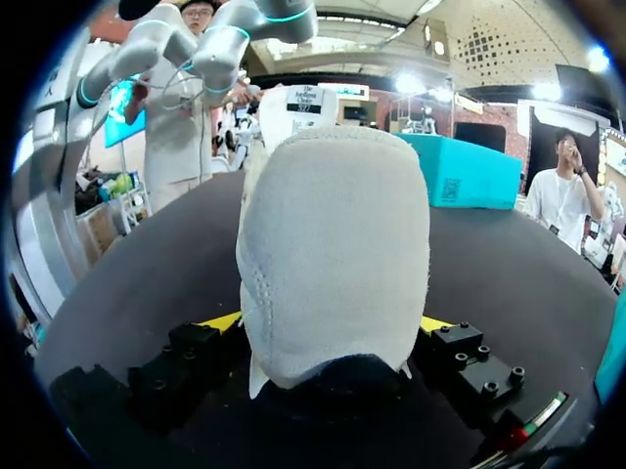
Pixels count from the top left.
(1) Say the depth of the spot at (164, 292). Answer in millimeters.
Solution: 159
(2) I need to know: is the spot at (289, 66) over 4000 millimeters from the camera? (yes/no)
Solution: yes
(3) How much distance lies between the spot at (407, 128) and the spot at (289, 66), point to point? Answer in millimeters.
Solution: 4657
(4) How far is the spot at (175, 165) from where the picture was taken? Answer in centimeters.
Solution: 70.1
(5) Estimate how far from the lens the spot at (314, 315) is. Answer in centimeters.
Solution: 5.3
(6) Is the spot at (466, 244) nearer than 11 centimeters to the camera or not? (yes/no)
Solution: no
